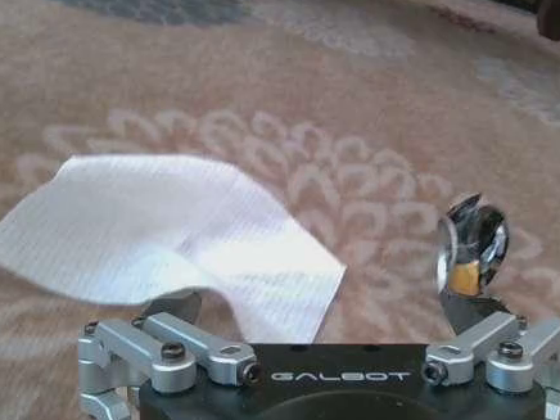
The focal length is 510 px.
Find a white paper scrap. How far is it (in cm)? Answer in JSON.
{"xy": [150, 226], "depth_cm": 29.6}
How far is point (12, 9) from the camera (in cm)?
54.5
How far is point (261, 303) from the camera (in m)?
0.285
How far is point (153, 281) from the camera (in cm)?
27.4
